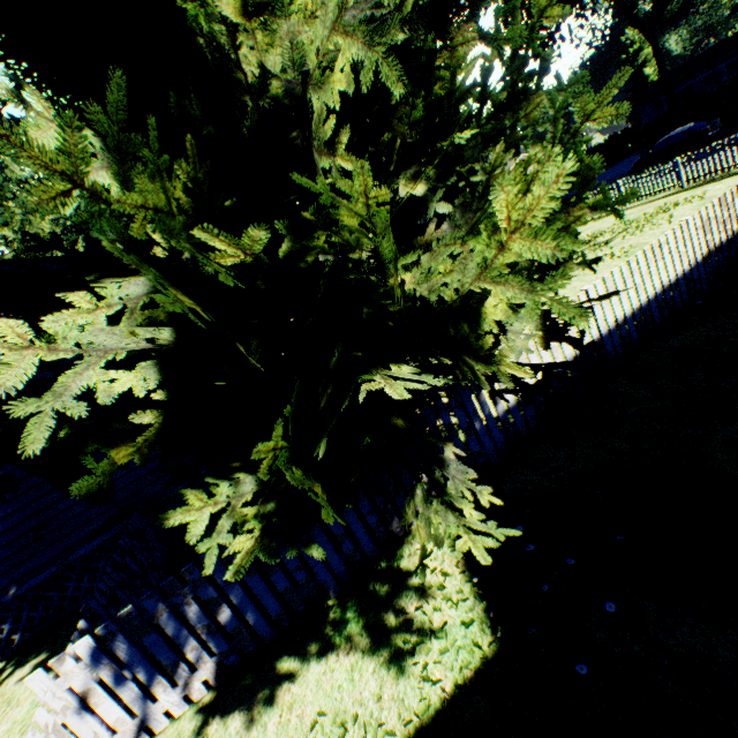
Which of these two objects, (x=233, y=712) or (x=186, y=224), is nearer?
(x=186, y=224)

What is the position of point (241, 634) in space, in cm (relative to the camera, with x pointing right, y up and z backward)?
(-149, -311, -431)

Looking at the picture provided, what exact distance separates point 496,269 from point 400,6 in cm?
218

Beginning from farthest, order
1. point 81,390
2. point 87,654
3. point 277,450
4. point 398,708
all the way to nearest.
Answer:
point 87,654, point 398,708, point 81,390, point 277,450

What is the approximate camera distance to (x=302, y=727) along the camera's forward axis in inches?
137

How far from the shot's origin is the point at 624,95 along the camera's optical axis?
7862cm

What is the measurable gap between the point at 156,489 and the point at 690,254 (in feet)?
38.5

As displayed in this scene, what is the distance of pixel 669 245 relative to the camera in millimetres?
6699

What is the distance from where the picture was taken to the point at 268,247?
364cm

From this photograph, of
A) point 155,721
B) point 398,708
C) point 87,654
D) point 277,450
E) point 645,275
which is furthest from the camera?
point 645,275

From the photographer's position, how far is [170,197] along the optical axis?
2.20 metres

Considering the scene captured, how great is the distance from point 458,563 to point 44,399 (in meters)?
4.23

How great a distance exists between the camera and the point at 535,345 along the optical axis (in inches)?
225

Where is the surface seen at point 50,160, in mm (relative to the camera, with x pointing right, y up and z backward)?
(-1388, 906, -1606)

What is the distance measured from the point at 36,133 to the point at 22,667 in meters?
9.06

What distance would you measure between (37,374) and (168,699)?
6.24m

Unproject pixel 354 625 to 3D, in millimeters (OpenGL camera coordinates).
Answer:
(-164, -2917, -4195)

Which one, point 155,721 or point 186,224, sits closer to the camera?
point 186,224

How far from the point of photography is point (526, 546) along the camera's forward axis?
4.01 meters

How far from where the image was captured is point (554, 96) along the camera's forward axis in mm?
3008

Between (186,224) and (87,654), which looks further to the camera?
(87,654)

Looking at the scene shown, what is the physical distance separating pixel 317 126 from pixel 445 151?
1679 mm

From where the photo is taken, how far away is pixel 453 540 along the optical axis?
4.63 metres
